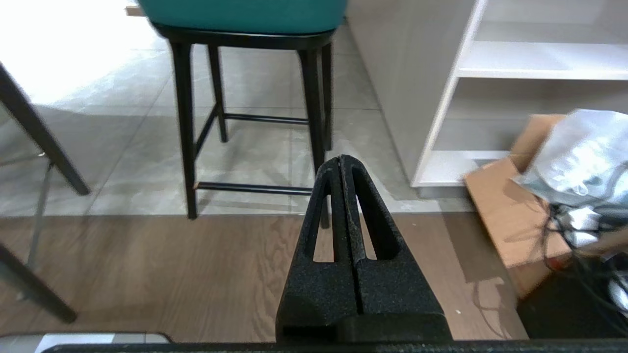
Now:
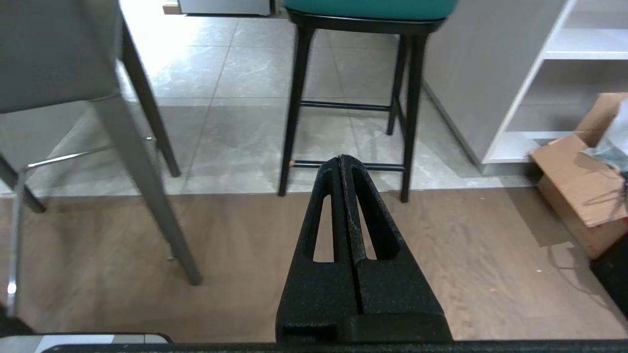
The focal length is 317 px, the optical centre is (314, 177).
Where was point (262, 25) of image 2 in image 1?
hidden
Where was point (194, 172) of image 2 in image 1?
[106, 190]
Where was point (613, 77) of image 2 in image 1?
[564, 93]
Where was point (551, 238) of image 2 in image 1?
[481, 272]
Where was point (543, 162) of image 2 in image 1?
[474, 188]
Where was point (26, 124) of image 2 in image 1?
out of view
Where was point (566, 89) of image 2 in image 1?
[519, 104]
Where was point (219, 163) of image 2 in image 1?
[135, 180]
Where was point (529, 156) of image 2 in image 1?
[463, 179]
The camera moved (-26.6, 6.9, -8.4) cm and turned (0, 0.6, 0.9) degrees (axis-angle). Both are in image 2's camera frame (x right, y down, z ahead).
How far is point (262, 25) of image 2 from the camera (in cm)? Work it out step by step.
Same point in image 1: hidden, so can't triangulate
Depth ≈ 212.5 cm
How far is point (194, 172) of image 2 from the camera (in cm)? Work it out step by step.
Same point in image 1: (106, 190)
Lens distortion: small
With the camera's turn undone = (106, 190) rotated by (0, -0.6, -0.9) degrees = (101, 193)
Disparity in x = 101 - 194 = -93 px
Pixels from centre = 101 - 314 = -213 px
Depth = (focal length × move right - pixels from centre × move ahead) / disparity = (317 × (-26.6) - (-213) × (-8.4)) / (-93) = (-8432.2 - 1789.2) / (-93) = -10221.4 / (-93) = 109.9 cm
